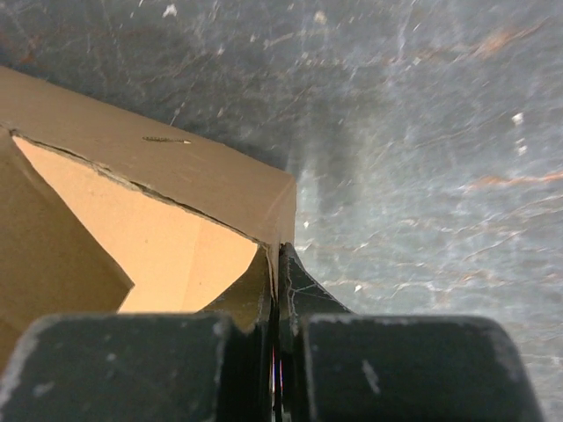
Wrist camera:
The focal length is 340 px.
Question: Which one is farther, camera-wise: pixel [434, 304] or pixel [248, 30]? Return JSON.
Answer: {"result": "pixel [434, 304]"}

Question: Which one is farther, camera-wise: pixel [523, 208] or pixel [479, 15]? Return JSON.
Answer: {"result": "pixel [523, 208]"}

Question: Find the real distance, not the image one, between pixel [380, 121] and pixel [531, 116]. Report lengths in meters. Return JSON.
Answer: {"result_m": 0.107}

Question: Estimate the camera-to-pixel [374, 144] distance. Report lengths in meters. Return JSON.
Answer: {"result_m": 0.269}

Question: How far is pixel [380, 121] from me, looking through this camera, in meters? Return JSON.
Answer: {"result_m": 0.262}

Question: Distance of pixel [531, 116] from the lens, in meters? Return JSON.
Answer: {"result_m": 0.246}

